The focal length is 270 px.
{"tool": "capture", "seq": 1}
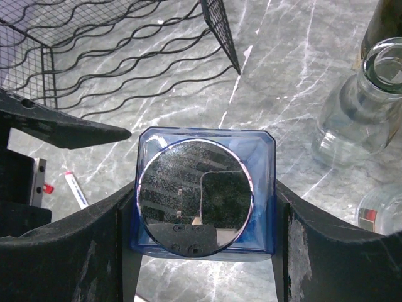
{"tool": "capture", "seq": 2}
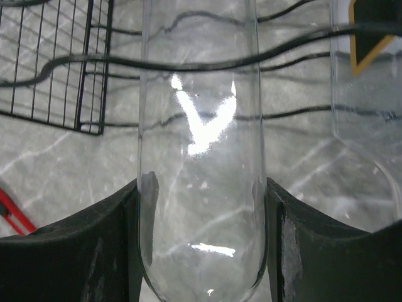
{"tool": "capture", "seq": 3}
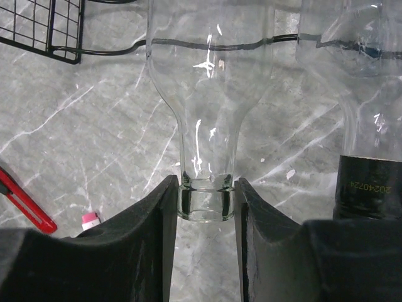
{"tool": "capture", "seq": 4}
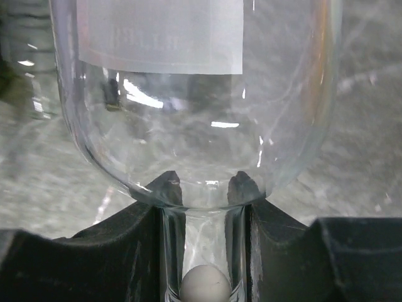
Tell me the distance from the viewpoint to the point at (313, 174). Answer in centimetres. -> Looks like 32.5cm.
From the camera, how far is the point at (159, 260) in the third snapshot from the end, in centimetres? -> 10.4cm.
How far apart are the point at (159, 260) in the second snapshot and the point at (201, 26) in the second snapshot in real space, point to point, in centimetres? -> Close to 10.0cm.
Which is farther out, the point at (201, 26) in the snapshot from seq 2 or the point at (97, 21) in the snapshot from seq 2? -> The point at (97, 21) in the snapshot from seq 2 is the farther one.
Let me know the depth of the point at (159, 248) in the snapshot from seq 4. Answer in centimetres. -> Around 10.1cm.
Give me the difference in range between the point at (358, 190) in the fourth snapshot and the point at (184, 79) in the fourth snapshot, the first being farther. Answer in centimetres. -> The point at (358, 190) in the fourth snapshot is farther by 20.3cm.
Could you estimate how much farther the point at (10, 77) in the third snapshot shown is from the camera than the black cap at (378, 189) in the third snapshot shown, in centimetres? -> It's 16.5cm deeper.
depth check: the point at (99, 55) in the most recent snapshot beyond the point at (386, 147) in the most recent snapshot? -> no
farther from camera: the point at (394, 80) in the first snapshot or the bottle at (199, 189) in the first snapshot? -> The point at (394, 80) in the first snapshot is deeper.
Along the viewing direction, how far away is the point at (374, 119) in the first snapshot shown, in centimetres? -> It's roughly 16.6cm from the lens.
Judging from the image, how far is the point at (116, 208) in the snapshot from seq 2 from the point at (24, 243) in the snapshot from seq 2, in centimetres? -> Somewhere around 4.3cm.
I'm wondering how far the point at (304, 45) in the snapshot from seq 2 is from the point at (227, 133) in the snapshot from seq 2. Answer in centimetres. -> The distance is about 12.5cm.
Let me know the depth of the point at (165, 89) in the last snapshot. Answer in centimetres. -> It's roughly 11.0cm from the lens.
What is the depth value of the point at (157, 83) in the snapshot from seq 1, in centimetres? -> I'd estimate 47.8cm.
